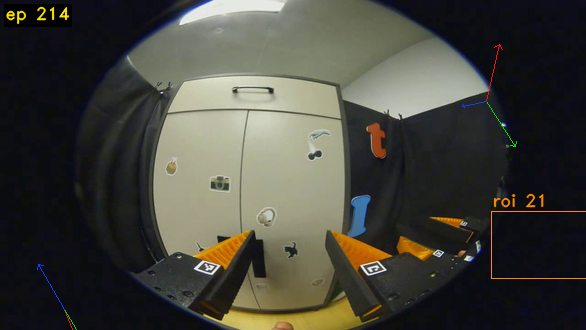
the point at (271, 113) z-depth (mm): 338
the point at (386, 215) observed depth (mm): 524
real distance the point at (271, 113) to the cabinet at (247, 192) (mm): 220
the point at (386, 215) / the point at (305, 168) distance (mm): 497
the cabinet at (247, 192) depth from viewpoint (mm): 298
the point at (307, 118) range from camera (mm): 355
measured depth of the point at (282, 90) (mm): 362
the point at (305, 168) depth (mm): 330
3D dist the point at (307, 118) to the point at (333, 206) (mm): 257
